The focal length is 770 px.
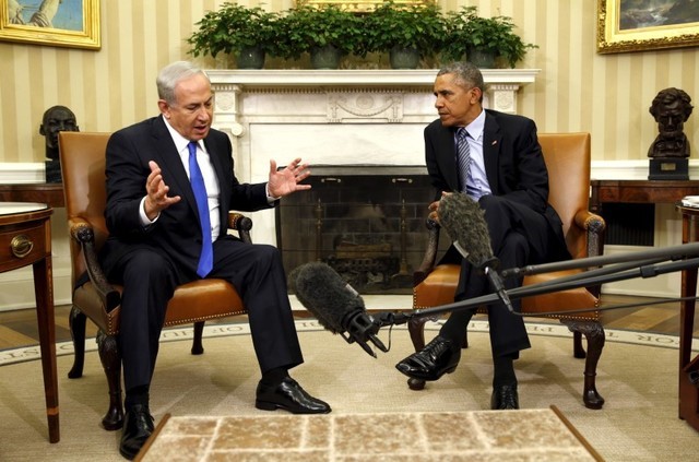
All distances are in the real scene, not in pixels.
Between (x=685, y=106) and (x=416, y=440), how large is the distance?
4331mm

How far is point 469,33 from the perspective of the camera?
530 centimetres

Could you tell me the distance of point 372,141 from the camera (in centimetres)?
566

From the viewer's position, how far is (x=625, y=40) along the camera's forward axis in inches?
214

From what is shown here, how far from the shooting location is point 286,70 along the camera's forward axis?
5.36 metres

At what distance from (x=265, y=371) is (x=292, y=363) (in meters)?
0.11

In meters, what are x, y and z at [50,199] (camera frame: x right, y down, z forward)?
(-1.84, -0.20, 4.72)

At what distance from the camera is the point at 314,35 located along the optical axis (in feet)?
17.1

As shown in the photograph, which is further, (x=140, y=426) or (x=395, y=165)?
(x=395, y=165)

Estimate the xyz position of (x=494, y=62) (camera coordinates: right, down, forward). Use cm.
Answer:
(105, -122, 556)

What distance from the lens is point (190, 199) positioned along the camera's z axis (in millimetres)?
3100

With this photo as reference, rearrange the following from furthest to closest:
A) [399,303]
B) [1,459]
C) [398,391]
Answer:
1. [399,303]
2. [398,391]
3. [1,459]

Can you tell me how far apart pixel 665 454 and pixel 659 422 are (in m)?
0.34

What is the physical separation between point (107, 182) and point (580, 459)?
2.34m

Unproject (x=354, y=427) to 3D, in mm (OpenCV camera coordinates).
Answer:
(9, 372, 1449)

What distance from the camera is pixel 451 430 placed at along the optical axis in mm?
1435

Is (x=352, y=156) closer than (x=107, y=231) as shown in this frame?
No

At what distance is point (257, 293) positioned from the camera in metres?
3.01

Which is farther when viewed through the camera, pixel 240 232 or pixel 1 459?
pixel 240 232

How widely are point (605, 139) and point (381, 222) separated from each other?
175 centimetres

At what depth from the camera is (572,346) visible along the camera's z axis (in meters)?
4.00

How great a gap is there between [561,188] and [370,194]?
2181 millimetres

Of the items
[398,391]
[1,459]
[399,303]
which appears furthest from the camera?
[399,303]
